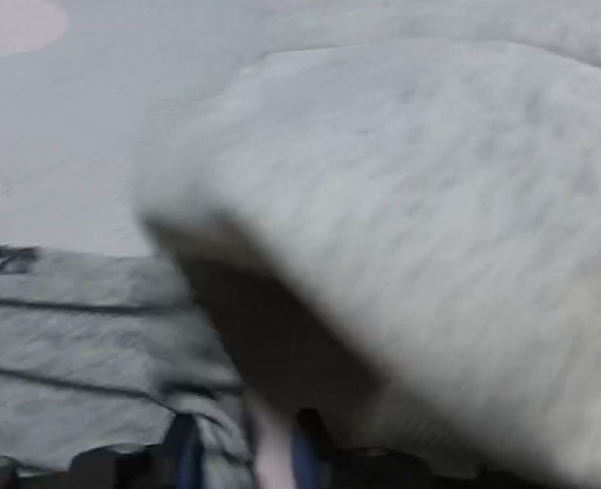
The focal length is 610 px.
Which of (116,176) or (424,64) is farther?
(116,176)

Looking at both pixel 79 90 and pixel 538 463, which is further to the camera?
pixel 79 90

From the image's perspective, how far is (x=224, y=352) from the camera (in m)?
0.151

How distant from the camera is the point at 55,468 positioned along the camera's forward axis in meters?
0.130

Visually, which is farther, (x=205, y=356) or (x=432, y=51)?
(x=205, y=356)

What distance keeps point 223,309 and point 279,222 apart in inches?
3.07

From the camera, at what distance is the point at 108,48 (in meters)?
0.281

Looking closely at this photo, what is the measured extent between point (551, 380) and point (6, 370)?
0.140 metres

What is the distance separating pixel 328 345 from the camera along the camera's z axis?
0.533 feet

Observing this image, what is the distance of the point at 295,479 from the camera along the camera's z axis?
12.6 cm

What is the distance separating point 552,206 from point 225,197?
4.9 centimetres

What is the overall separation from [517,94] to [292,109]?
3.9 centimetres

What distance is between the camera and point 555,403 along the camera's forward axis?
0.067 m

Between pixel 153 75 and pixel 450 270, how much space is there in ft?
0.742

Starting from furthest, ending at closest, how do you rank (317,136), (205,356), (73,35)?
(73,35) > (205,356) > (317,136)

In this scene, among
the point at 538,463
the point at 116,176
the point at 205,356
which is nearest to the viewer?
the point at 538,463

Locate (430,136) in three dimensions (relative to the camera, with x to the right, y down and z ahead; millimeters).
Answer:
(19, -16, 87)

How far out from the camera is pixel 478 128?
3.38 inches

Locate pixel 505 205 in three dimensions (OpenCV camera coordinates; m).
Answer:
(0.027, -0.005, 0.078)

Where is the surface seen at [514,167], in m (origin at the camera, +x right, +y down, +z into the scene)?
(0.029, -0.011, 0.081)

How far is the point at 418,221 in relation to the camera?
8.0 cm

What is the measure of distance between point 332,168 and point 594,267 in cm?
3.9

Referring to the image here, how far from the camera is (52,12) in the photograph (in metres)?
0.304
